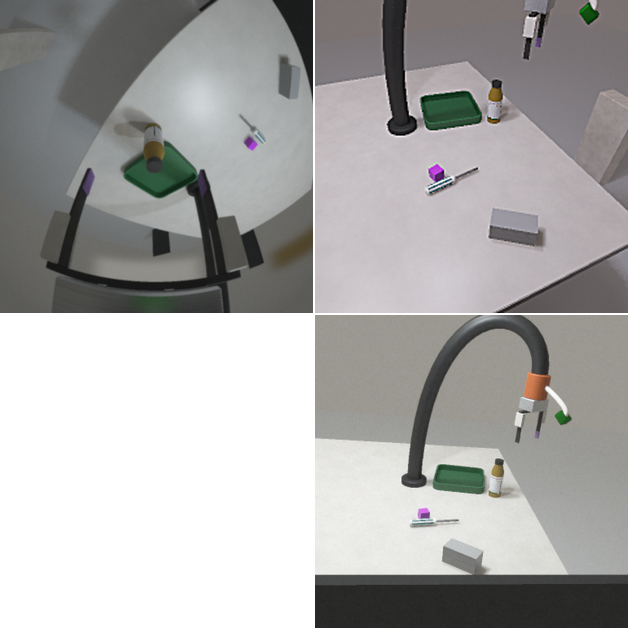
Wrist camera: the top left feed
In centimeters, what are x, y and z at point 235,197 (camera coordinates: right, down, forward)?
(38.2, 20.0, 60.9)

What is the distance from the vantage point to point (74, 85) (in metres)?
1.065

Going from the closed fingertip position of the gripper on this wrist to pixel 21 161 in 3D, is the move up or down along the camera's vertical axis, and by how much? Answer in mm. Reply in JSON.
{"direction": "down", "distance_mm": 62}

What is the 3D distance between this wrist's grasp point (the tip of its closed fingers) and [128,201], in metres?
0.481

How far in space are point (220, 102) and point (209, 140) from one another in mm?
114

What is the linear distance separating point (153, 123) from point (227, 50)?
252mm

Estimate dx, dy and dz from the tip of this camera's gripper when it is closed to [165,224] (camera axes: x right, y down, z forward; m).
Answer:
(0.059, 0.355, 0.604)

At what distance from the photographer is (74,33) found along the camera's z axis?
0.756m

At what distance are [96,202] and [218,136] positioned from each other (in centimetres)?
55.3

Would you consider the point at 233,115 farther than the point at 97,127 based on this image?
No

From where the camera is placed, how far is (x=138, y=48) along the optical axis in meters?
0.920

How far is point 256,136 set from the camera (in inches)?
14.24

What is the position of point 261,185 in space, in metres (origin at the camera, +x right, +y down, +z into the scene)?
(0.504, 0.140, 0.564)

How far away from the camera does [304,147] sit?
0.418 meters

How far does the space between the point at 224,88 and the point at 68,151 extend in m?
1.763

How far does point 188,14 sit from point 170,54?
1.039m

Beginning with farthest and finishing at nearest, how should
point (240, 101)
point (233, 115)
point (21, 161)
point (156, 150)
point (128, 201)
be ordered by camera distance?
point (21, 161), point (128, 201), point (233, 115), point (240, 101), point (156, 150)

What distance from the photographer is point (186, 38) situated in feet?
0.726

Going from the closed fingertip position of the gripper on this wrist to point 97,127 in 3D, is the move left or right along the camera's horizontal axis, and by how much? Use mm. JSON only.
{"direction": "left", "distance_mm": 589}

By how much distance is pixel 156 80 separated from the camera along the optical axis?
11.16 inches

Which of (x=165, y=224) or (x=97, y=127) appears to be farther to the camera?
(x=97, y=127)

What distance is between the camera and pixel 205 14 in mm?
182

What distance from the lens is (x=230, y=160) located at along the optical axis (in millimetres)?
444

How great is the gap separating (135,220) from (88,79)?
3.840ft

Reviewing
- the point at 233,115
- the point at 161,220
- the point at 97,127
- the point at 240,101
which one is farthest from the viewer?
the point at 97,127

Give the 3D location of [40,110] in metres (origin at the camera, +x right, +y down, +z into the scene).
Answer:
(-1.262, -0.493, 1.175)
